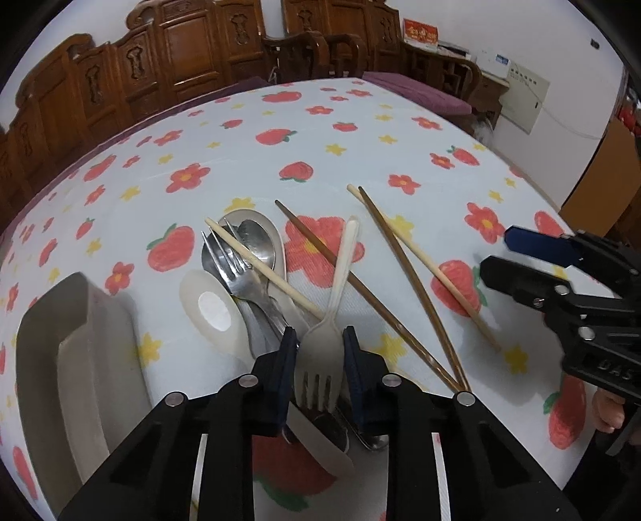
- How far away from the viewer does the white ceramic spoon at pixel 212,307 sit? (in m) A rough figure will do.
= 0.15
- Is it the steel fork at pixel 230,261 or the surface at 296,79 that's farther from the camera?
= surface at 296,79
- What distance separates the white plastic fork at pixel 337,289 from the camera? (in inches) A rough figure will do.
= 6
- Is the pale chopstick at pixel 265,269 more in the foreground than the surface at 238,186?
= Yes
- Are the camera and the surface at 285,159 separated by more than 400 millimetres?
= No
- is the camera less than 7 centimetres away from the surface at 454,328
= No
